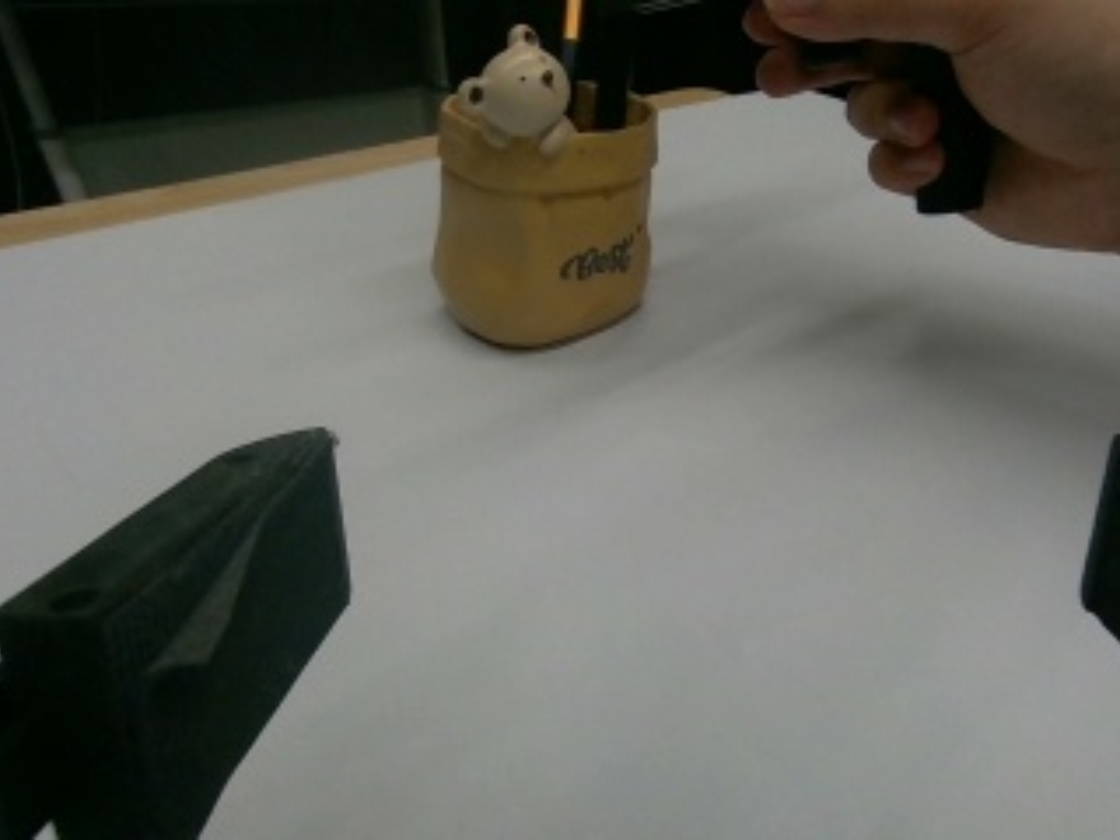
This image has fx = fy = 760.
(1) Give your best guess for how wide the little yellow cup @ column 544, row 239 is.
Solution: Approximately 7.2 centimetres.
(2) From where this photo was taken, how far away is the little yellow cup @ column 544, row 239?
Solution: Approximately 25.6 centimetres.
